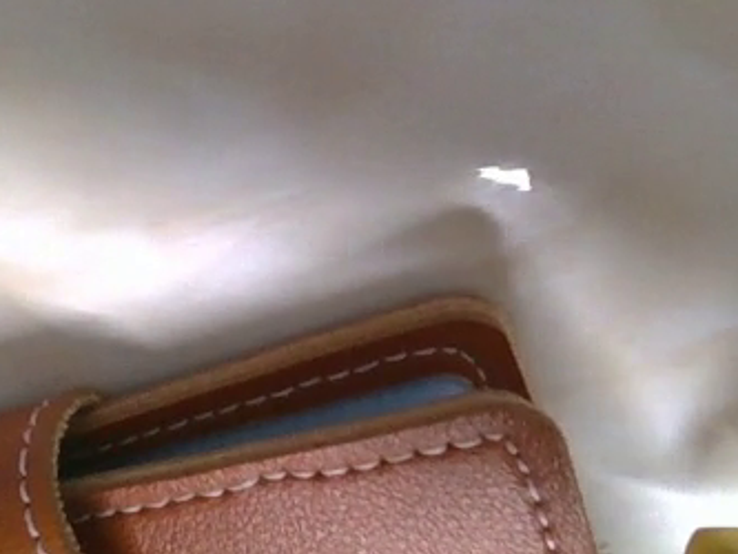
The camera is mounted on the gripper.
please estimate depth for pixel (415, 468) 7.8cm
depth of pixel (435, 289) 8.4cm
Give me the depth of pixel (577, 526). 8.1cm
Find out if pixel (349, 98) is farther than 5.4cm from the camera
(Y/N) Y
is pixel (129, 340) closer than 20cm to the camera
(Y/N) Y
